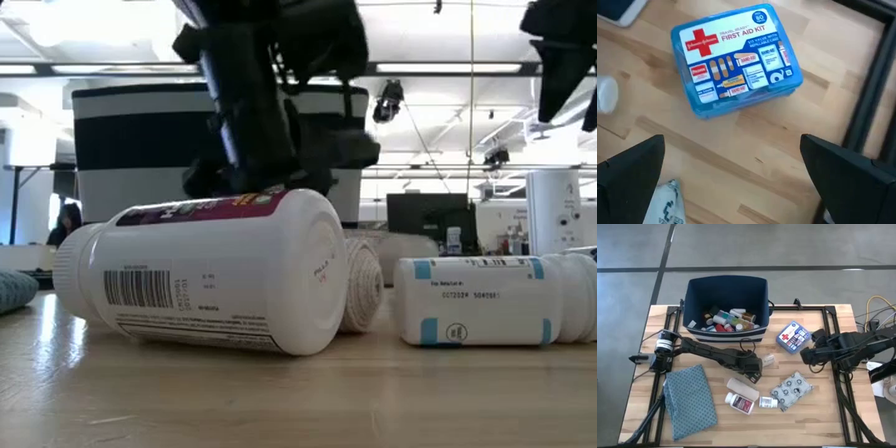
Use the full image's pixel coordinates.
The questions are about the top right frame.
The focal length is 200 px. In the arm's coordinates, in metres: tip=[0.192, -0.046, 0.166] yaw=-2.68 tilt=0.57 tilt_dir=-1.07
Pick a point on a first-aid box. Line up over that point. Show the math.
First-aid box: pixel (736, 59)
Where the gripper would land: (730, 150)
Offset right in the picture: about 0.008 m
Offset up in the picture: about 0.117 m
Picture right, in the arm's axes = (cos(yaw), sin(yaw)) = (cos(-2.68), sin(-2.68)) = (-0.895, -0.445)
Picture up, in the arm's axes = (-sin(yaw), cos(yaw)) = (0.445, -0.895)
Move = offset right * picture right + offset up * picture up = 0.008 * (-0.895, -0.445) + 0.117 * (0.445, -0.895) = (0.045, -0.108) m
Target = tip + move = (0.192, -0.046) + (0.045, -0.108) = (0.237, -0.154) m
Length of the move = sqrt(0.045^2 + (-0.108)^2) = 0.117 m
Lined up before moving (within 0.02 m)? 0.117 >= 0.02, so no
